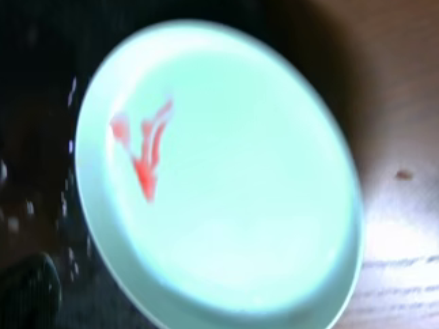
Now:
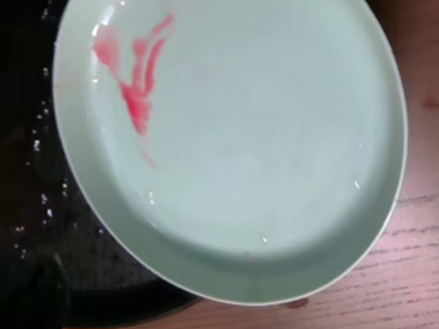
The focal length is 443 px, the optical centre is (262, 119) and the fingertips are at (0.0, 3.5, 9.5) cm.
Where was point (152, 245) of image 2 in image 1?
[161, 300]
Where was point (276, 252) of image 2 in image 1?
[267, 311]
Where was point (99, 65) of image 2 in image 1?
[115, 141]
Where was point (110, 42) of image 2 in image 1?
[123, 122]
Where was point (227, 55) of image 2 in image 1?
[219, 136]
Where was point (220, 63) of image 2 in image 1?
[214, 143]
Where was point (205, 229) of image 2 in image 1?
[206, 286]
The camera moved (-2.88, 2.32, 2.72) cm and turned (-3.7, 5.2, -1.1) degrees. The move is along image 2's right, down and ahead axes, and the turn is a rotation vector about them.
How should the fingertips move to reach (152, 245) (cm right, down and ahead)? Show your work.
Match in image 1: (161, 300)
Lens distortion: small
Without the rotation = (161, 300) rotated by (3.7, -5.2, 1.1) degrees = (117, 269)
Parallax in x = 117 - 152 = -35 px
Pixels from centre = 117 - 262 = -145 px
Depth = (focal length * move right - pixels from centre * move ahead) / parallax = (443 * (-2.88) - (-145) * 2.72) / (-35) = (-1275.84 - (-394.4)) / (-35) = -881.44 / (-35) = 25.2 cm
Right of the camera = (x - centre x) * depth / focal length = (152 - 262) * 25.2 / 443 = -6.3 cm
Down from the camera = (y - centre y) * depth / focal length = (245 - 119) * 25.2 / 443 = 7.2 cm
Offset = (right, down, depth) - fingertips = (-6.3, 7.2, 25.2) - (0.0, 3.5, 9.5) = (-6.3, 3.7, 15.7) cm
Between the fingers? no
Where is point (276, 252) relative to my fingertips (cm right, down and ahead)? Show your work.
Match in image 1: (267, 311)
Lens distortion: small
Without the rotation = (267, 311) rotated by (3.7, -5.2, 1.1) degrees = (224, 278)
Parallax in x = 224 - 276 = -52 px
Pixels from centre = 224 - 262 = -38 px
Depth = (focal length * move right - pixels from centre * move ahead) / parallax = (443 * (-2.88) - (-38) * 2.72) / (-52) = (-1275.84 - (-103.36)) / (-52) = -1172.48 / (-52) = 22.5 cm
Right of the camera = (x - centre x) * depth / focal length = (276 - 262) * 22.5 / 443 = 0.7 cm
Down from the camera = (y - centre y) * depth / focal length = (252 - 119) * 22.5 / 443 = 6.8 cm
Offset = (right, down, depth) - fingertips = (0.7, 6.8, 22.5) - (0.0, 3.5, 9.5) = (0.7, 3.3, 13.0) cm
Between the fingers? no
